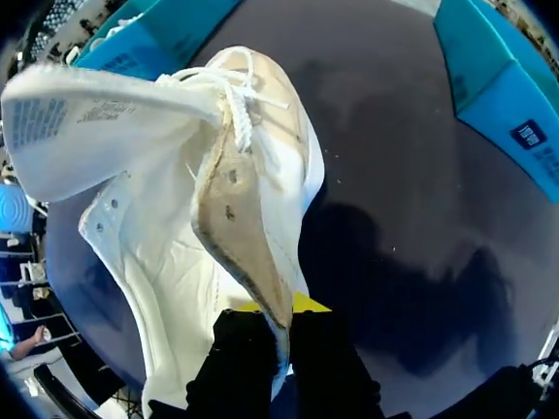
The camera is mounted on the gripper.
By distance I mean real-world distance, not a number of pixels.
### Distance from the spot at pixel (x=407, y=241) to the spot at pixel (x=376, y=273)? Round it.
5 centimeters

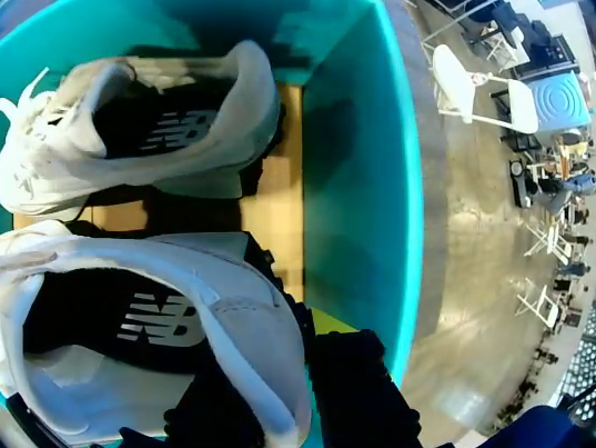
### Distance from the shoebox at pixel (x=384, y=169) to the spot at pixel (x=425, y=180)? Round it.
22 centimeters

